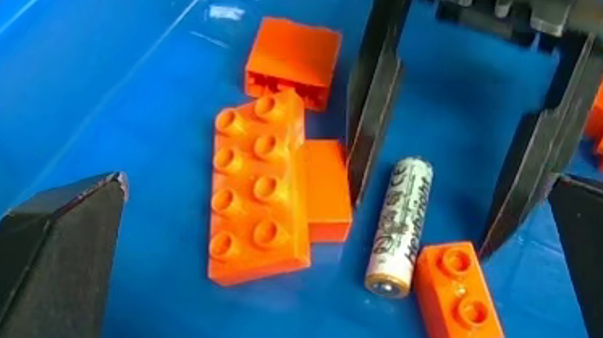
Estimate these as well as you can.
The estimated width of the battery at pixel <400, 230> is 12 mm.
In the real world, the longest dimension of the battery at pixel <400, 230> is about 43 mm.
